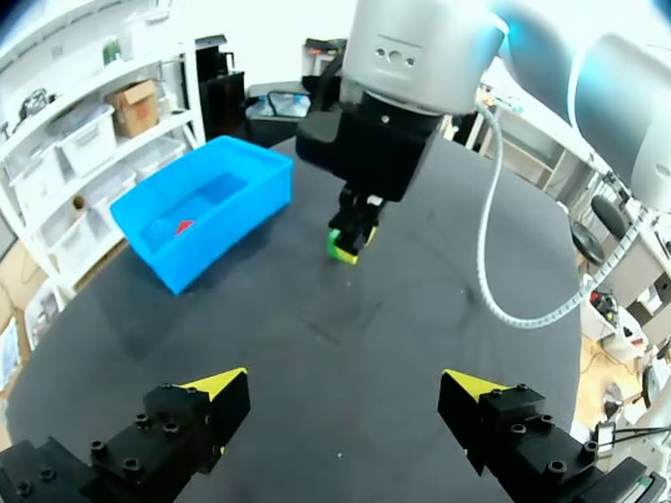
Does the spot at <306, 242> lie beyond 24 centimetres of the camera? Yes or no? Yes
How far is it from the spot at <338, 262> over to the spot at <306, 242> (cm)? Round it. Approximately 5 centimetres.
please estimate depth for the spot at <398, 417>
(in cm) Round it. It's 21 centimetres away.
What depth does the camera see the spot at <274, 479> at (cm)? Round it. I'd say 16 centimetres.
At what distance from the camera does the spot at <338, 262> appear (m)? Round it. Somewhere near 0.33 metres.
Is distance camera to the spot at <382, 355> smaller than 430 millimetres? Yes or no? Yes
